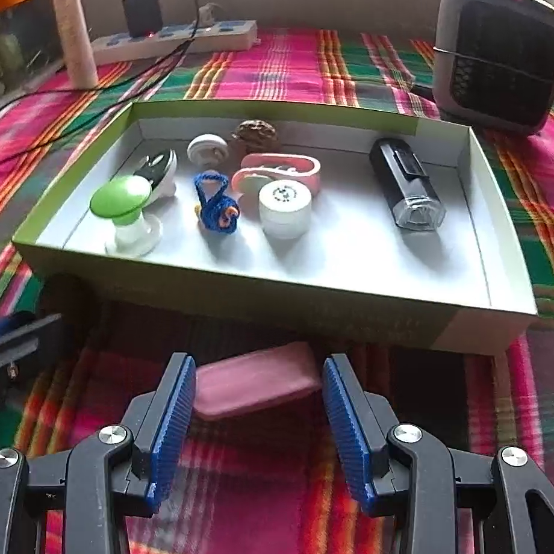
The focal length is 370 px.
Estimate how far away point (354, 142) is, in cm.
23.3
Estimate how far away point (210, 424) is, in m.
0.137
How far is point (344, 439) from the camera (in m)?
0.089
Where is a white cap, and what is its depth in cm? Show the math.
Position in the image: (283, 202)
Edge pixels: (285, 179), (285, 238)
Apparent size = 238 - 179 = 59 px
True size ≈ 3.2 cm
Distance from the camera = focal length * true size / apparent size = 370 * 3.2 / 59 = 20.1 cm
